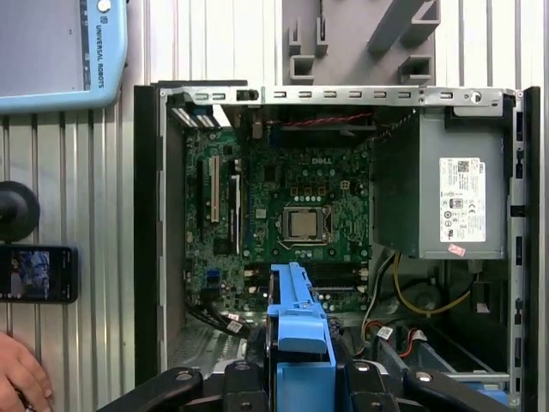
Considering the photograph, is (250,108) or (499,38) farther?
(499,38)

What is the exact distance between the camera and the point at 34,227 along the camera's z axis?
0.469 metres

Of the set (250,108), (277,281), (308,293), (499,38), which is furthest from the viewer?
(499,38)

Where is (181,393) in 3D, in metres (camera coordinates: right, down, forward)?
(-0.027, 0.053, 0.097)

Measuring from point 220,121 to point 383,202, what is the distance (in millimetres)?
225

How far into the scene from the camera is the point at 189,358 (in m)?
0.352

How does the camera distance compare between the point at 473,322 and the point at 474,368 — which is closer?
the point at 474,368

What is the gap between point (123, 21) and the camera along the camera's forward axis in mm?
428

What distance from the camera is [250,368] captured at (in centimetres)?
10.9

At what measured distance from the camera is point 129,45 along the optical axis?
0.466 m

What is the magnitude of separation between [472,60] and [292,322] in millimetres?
497

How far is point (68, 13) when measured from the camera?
0.438 metres

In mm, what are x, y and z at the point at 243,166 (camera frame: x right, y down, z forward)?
(-36, -49, 386)

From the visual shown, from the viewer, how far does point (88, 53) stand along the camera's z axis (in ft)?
1.418

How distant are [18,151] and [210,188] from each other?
279 mm

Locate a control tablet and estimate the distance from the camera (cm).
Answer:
(60, 51), 44.0 cm

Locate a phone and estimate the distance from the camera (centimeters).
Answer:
[34, 273], 45.6 centimeters

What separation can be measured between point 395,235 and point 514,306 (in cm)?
12.5

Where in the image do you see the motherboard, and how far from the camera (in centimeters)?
[300,223], 44.6 centimeters

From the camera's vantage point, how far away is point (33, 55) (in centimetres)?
44.4
